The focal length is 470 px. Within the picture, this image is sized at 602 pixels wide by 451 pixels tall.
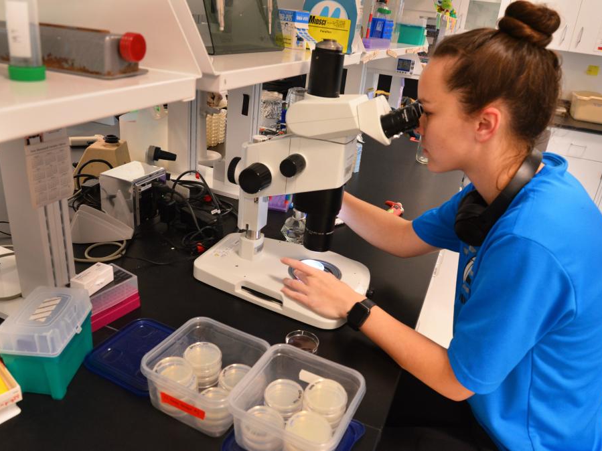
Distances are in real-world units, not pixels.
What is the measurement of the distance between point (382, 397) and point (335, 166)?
0.48 metres

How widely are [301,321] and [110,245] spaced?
612 mm

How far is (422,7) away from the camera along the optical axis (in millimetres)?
2654

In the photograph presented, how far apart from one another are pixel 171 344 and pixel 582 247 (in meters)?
0.82

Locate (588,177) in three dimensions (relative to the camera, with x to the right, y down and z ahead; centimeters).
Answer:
(242, -40, 395)

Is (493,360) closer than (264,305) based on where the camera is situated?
Yes

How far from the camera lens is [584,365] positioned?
0.99 meters

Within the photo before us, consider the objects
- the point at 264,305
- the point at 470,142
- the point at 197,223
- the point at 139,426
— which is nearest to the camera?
the point at 139,426

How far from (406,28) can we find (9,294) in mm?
2184

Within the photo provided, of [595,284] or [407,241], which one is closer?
[595,284]

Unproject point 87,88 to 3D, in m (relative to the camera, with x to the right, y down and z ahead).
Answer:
(-0.28, -0.18, 0.63)

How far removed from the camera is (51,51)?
0.70 metres

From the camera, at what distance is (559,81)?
964 mm

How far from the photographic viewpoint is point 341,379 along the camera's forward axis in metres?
0.91

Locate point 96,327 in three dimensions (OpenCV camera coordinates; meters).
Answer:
(-0.44, 0.22, 1.02)

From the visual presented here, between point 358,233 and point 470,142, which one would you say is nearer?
point 470,142

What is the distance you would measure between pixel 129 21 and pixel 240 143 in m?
0.93

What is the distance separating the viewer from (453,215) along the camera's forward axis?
4.37 ft

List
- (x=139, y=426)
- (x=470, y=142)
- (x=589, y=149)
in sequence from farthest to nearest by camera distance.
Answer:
1. (x=589, y=149)
2. (x=470, y=142)
3. (x=139, y=426)

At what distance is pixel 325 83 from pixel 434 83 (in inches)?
8.8

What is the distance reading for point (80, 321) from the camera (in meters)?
0.88

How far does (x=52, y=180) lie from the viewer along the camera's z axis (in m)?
0.94

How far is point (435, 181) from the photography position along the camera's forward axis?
2.23 meters
